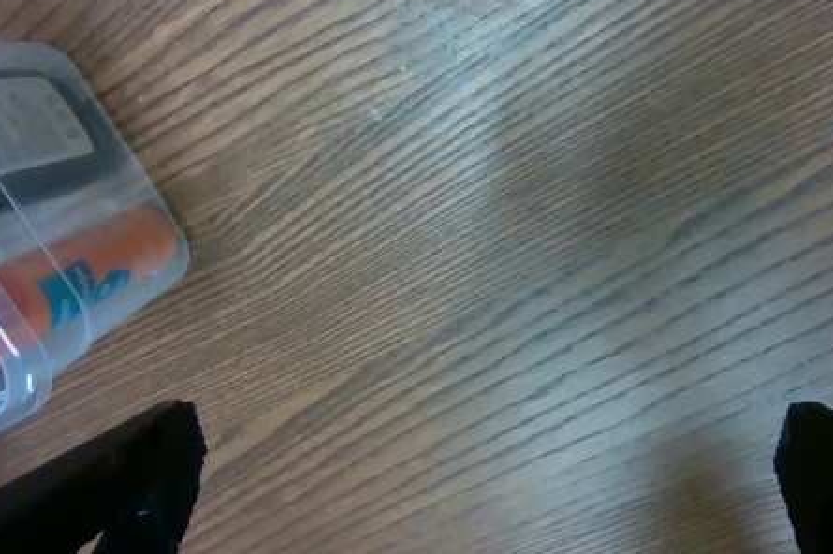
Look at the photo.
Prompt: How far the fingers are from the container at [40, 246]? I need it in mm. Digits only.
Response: 174

